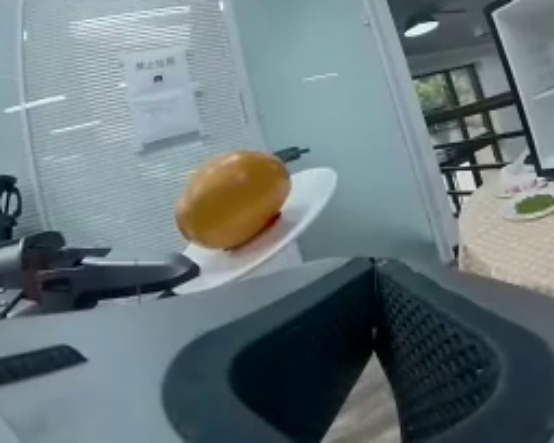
Measured from the camera, the point at (x=78, y=119) is 5ft away.
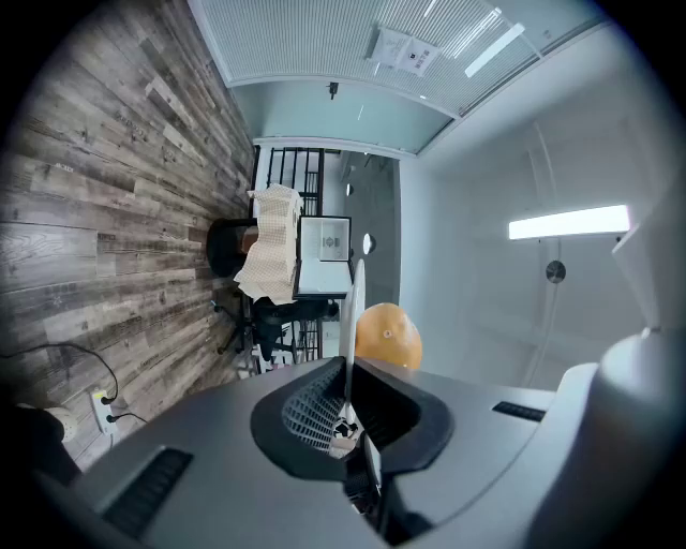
Measured from the camera, the point at (x=329, y=160) is 11ft away.
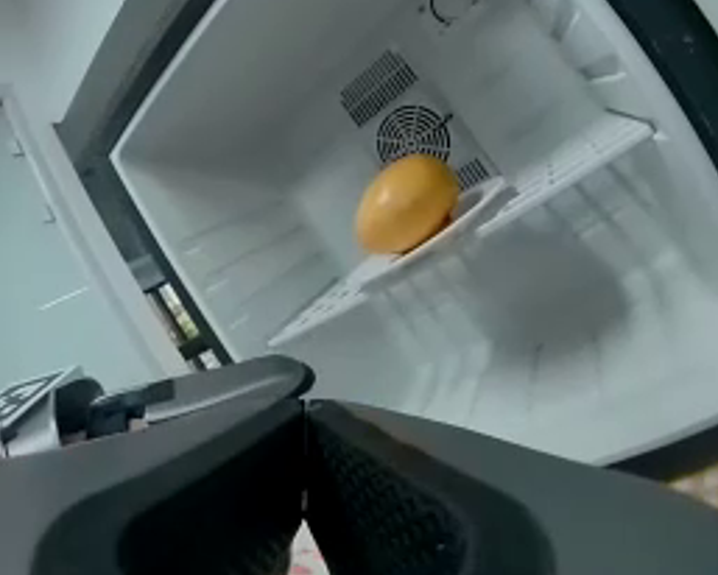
Measured from the camera, the point at (x=65, y=110) is 5ft away.
